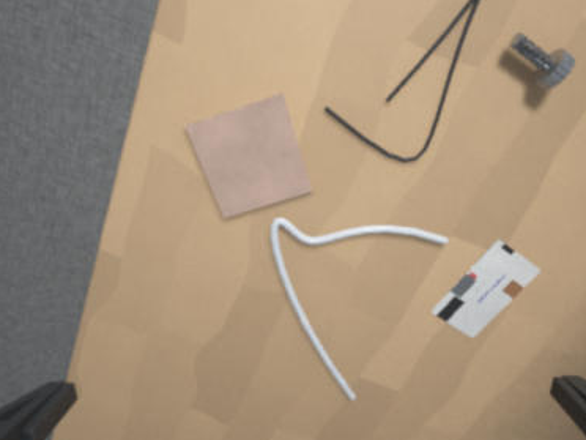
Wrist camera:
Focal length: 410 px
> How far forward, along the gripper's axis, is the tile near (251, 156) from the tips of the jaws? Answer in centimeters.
Approx. 23.5 centimeters
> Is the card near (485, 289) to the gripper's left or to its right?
Right
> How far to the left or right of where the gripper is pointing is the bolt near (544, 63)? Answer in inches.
6.1 inches to the right
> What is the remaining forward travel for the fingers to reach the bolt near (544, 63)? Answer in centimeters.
Approx. 22.7 centimeters
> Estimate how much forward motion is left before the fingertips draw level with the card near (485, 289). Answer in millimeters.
Approx. 260 millimeters
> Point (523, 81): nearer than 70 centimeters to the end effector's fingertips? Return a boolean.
True
